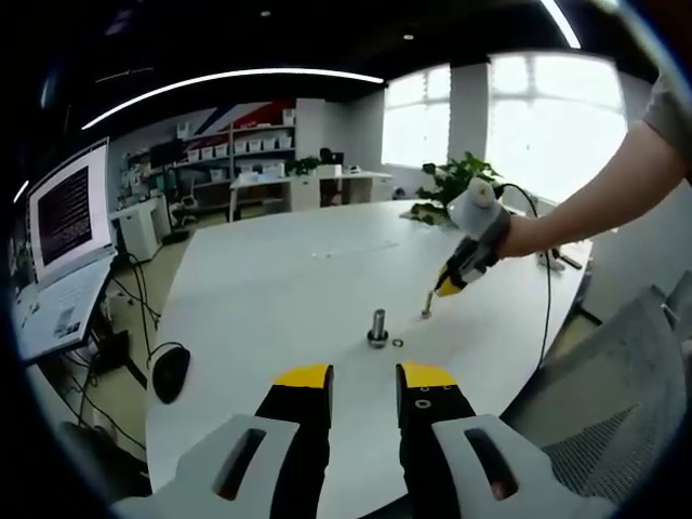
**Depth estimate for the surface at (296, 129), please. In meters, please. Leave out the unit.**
4.508

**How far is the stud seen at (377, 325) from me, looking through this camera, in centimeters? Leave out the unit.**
35.3

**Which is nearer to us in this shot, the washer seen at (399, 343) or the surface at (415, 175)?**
washer seen at (399, 343)

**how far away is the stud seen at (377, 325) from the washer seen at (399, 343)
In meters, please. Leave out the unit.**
0.058

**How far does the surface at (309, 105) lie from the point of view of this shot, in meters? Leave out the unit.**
4.423

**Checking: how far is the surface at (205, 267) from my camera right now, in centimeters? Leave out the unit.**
58.3

